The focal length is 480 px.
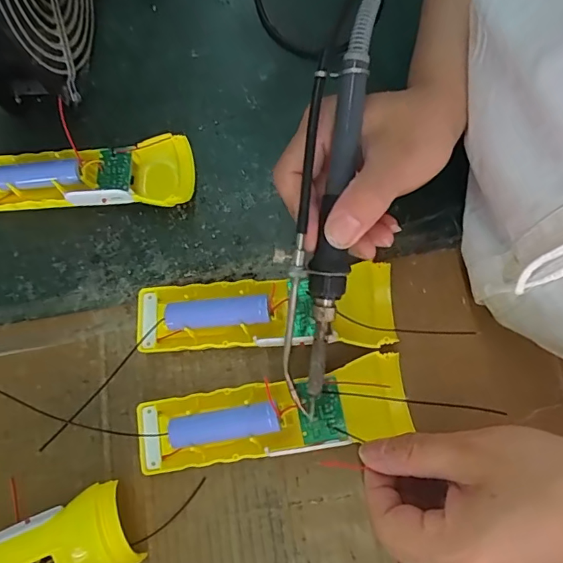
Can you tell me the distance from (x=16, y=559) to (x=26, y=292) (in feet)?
0.533

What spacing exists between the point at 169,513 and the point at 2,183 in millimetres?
239

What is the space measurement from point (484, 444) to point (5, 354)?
288 millimetres

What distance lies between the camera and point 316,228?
247 millimetres

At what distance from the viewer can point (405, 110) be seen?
248mm

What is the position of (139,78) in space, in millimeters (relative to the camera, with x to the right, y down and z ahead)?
(-110, -157, 369)

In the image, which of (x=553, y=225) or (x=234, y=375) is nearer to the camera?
(x=553, y=225)

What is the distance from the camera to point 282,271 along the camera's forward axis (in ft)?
1.079

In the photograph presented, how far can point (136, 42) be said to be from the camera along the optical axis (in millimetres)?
370

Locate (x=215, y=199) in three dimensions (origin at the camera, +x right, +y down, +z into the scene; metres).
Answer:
(-0.048, -0.059, 0.345)

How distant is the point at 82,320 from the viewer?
315mm

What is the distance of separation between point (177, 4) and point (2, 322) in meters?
0.273

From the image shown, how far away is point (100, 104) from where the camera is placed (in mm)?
359

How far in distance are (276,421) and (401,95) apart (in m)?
0.192

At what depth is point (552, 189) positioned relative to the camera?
0.223 m

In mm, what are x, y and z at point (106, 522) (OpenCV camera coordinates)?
(-99, 136, 269)

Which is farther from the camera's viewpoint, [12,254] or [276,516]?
[12,254]

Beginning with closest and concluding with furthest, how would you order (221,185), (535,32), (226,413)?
(535,32)
(226,413)
(221,185)

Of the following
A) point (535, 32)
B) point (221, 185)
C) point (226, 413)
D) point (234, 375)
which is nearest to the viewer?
point (535, 32)

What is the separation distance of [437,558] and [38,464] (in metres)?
0.232

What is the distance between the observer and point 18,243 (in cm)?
33.5

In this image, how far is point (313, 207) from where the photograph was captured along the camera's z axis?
9.71 inches

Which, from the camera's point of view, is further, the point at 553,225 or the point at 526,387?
the point at 526,387
